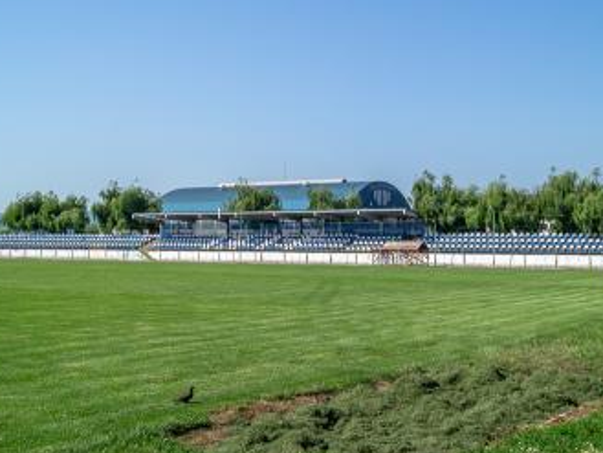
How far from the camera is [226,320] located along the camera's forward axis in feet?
71.9

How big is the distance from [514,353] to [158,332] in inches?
301

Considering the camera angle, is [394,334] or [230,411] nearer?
[230,411]

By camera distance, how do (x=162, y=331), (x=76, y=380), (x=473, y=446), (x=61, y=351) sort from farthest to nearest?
(x=162, y=331), (x=61, y=351), (x=76, y=380), (x=473, y=446)

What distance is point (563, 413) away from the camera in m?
10.6

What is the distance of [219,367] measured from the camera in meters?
14.3

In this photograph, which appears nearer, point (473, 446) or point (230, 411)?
point (473, 446)

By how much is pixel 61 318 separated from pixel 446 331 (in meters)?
9.48

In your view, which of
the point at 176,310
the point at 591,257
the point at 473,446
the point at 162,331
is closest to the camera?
the point at 473,446

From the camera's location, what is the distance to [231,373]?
45.0 ft

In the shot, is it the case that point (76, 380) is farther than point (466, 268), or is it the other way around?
point (466, 268)

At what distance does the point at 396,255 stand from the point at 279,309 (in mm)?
40238

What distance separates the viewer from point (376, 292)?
3222cm

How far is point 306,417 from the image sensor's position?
33.4 feet

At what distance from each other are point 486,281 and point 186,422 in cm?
3102

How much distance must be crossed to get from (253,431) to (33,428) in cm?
245

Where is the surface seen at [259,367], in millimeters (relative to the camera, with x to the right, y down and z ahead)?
(-647, 2186, 14235)

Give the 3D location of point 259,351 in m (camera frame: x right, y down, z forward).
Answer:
(-0.74, 2.21, 16.25)

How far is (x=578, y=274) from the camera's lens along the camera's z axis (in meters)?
46.5

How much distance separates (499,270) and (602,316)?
30.1m

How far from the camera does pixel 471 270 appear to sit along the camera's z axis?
172 feet

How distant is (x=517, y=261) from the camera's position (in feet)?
191

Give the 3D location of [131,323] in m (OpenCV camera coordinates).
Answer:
(-3.89, 2.22, 21.12)
